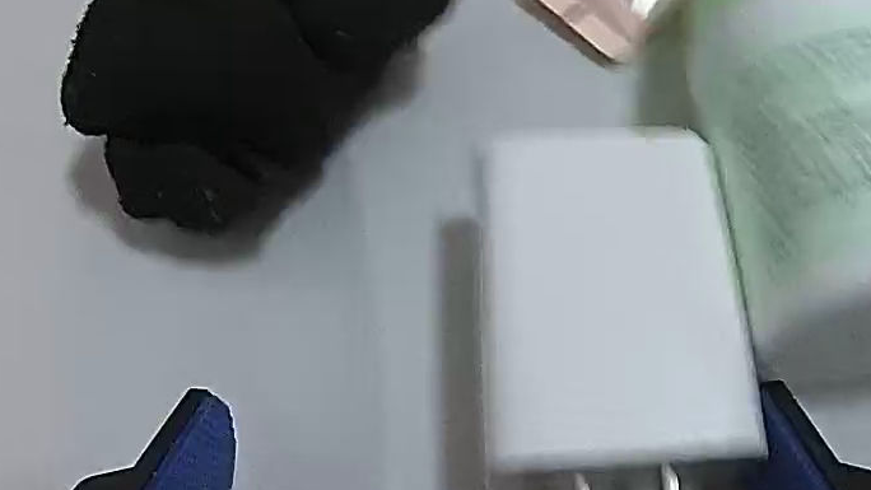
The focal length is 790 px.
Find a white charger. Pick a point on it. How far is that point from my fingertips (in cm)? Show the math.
Where the fingertips would meet: pixel (483, 405), depth ≈ 13.1 cm
White charger: pixel (610, 316), depth ≈ 10.5 cm
Ahead = object depth - fingertip depth = 10.5 - 13.1 = -2.6 cm
Right of the fingertips ≈ 1.7 cm
Down from the fingertips ≈ -1.9 cm
Straight-line distance = √(ahead² + right² + down²) = √((-2.6)² + 1.7² + (-1.9)²) = 3.6 cm
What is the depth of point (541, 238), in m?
0.112
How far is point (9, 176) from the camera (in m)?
0.145
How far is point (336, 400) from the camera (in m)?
0.122
